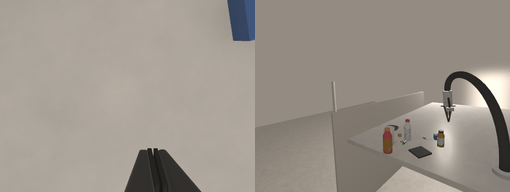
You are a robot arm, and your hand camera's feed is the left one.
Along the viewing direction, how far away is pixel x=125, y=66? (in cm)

Somewhere near 20.3 cm.

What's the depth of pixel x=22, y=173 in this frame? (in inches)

I'd say 9.2 in.

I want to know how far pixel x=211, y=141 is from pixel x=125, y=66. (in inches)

3.9 in or so.

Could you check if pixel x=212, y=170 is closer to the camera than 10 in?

yes

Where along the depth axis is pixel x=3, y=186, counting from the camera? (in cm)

23.7 cm from the camera.

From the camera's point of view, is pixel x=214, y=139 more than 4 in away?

yes

